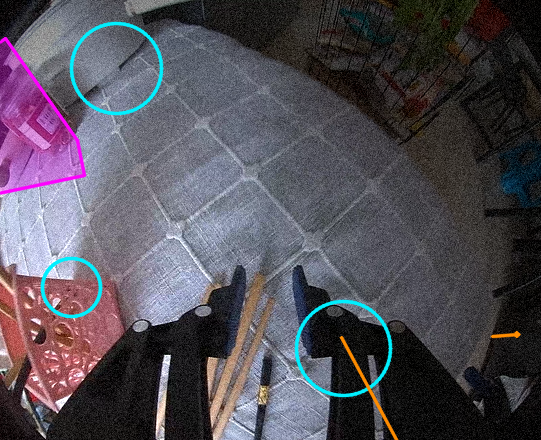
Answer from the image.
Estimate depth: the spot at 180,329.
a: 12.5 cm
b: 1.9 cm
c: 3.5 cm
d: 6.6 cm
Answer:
d
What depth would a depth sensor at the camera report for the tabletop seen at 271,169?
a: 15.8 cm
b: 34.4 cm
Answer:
a
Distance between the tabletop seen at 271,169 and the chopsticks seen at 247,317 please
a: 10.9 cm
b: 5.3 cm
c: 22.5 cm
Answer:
a
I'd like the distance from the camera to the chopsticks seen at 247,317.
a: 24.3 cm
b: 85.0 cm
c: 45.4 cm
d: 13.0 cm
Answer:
d
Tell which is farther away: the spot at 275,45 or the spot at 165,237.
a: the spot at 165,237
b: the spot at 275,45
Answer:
b
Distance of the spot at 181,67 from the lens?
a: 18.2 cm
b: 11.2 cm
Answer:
a
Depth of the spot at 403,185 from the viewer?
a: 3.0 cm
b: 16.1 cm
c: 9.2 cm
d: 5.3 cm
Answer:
b
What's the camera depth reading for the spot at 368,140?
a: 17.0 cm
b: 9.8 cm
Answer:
a
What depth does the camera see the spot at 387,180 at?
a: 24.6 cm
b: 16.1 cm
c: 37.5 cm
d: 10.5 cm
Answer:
b
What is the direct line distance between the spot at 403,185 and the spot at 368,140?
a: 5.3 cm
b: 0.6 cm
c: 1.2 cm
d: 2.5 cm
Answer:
a
